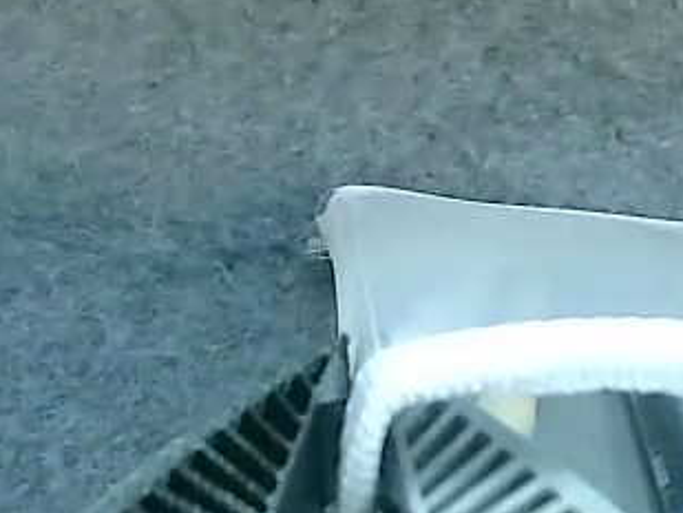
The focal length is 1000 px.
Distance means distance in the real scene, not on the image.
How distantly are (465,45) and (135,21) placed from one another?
4.48 inches

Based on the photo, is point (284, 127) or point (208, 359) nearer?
point (208, 359)

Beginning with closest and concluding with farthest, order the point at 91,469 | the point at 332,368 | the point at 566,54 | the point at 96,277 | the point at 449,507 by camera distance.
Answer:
the point at 449,507
the point at 332,368
the point at 91,469
the point at 96,277
the point at 566,54

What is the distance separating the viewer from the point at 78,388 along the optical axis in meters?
0.290

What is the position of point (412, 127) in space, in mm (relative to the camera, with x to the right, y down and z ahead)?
(23, -42, 325)

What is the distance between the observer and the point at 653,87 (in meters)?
0.330

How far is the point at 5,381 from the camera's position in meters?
0.291

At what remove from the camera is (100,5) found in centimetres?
34.9

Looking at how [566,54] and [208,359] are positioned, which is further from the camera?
[566,54]

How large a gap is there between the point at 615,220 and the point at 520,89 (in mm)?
65

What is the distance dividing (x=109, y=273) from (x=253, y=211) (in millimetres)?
47

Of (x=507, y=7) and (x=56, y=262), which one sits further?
(x=507, y=7)

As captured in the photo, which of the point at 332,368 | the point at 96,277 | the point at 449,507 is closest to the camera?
the point at 449,507

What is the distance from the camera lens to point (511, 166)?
31.8 centimetres

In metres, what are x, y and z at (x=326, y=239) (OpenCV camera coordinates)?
(-0.005, -0.005, 0.304)

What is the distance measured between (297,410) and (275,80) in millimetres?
220

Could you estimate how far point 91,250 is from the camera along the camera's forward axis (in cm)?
30.8

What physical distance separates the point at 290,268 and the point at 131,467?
73 mm

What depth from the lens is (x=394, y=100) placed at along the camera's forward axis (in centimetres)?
33.0

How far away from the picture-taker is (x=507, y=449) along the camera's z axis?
0.109 m

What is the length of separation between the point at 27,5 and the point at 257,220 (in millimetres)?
118

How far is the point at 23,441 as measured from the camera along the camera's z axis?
284 mm

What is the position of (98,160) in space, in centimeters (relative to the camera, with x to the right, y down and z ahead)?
(-7.8, -3.1, 32.2)
